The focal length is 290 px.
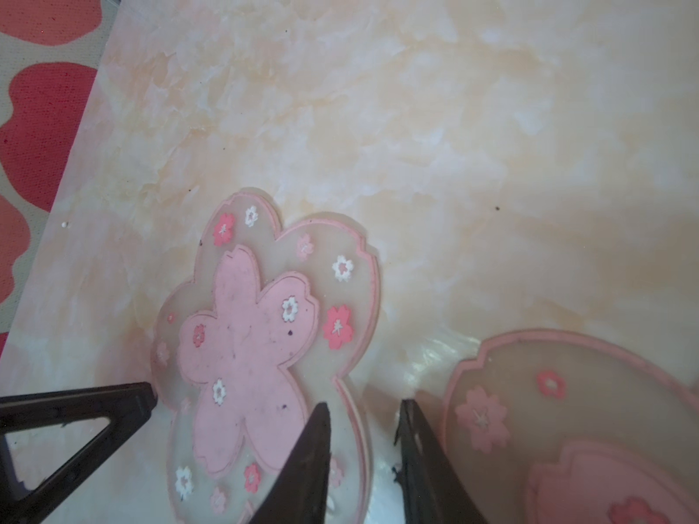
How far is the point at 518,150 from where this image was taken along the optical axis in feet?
0.301

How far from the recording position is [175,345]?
178 millimetres

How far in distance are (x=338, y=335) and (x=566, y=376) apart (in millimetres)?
75

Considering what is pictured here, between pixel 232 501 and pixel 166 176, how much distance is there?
0.641ft

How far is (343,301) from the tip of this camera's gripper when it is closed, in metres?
0.040

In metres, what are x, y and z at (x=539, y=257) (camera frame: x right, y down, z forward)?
(0.057, -0.001, 0.085)

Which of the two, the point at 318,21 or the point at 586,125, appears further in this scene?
the point at 318,21

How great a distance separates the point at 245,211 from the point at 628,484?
17.2cm

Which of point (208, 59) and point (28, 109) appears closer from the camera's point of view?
point (208, 59)

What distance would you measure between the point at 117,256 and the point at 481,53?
27.6 centimetres

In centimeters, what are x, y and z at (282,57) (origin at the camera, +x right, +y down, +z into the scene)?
(-3.8, -11.0, 16.6)

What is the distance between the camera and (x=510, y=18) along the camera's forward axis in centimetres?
9.9

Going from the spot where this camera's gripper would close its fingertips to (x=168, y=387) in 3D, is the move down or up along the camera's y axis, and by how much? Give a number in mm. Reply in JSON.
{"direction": "down", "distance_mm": 20}

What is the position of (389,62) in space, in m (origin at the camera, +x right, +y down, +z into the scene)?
(0.018, -0.082, 0.125)

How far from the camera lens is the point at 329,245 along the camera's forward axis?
0.128m

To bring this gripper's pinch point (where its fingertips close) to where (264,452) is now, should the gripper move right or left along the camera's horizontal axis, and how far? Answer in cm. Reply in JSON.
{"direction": "left", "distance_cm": 4.0}

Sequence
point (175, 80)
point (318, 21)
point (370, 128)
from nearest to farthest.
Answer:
point (370, 128) < point (318, 21) < point (175, 80)

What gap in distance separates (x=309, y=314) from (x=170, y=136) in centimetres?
18.9

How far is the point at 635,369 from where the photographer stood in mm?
70

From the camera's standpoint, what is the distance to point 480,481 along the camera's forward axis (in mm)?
84

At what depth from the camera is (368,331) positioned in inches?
4.40

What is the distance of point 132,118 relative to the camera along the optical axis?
269 mm

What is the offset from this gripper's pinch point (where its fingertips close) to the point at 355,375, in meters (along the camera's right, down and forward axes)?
(-0.001, -0.007, 0.016)

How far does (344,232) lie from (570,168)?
0.264 ft

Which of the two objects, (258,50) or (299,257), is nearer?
(299,257)

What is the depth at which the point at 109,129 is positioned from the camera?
297 millimetres

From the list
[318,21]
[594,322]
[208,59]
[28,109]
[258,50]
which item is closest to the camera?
[594,322]
